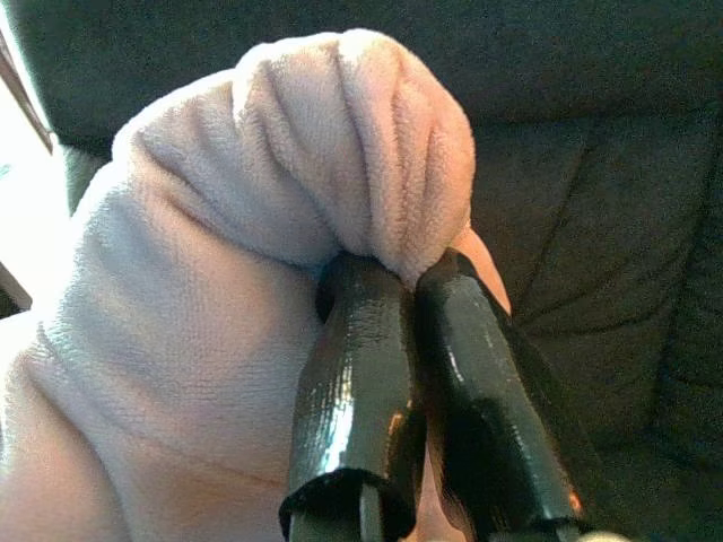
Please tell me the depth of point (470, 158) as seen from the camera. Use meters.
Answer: The camera sees point (470, 158) at a depth of 0.082 m.
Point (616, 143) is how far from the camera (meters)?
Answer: Looking through the camera, point (616, 143) is about 0.350 m away.
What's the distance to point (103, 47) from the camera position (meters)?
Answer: From the look of it, point (103, 47) is 0.427 m from the camera.
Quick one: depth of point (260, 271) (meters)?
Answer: Seen from the camera, point (260, 271) lies at a depth of 0.092 m.
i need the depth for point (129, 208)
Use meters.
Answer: The range from the camera to point (129, 208) is 0.087 m.
